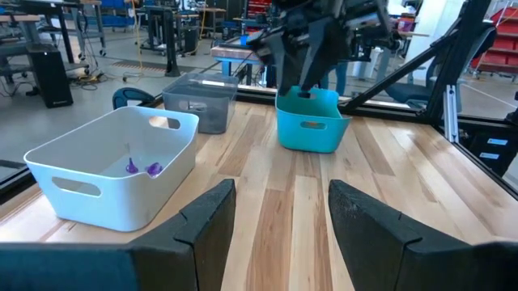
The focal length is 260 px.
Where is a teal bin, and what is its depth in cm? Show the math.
Location: (312, 124)
Endpoints: (278, 117), (349, 123)
Span in the image = √((349 - 278)² + (123 - 117)²) = 71 px
Actual span ≈ 13.0 cm
Distance = focal length × actual span / span in the image = 260 × 13.0 / 71 = 47.6 cm
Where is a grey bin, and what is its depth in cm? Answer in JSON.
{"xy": [207, 100], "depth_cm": 51.7}
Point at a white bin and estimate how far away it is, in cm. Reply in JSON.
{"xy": [99, 196], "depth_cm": 27.9}
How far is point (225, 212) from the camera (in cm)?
8.4
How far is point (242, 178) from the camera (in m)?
0.423
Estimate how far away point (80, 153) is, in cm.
35.5
